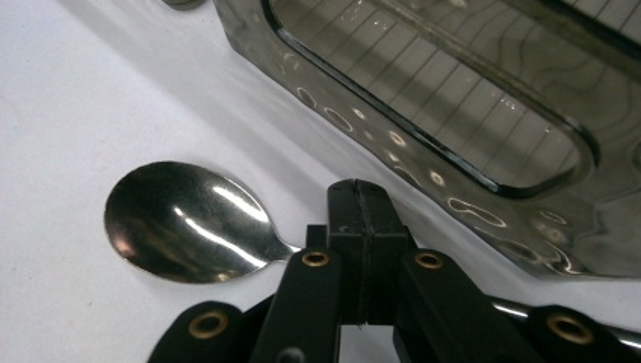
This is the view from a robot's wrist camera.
The span of the spoon from edge to edge is 3.6 centimetres.
The depth of the spoon is 10.7 centimetres.
The maximum extent of the spoon is roughly 5.4 centimetres.
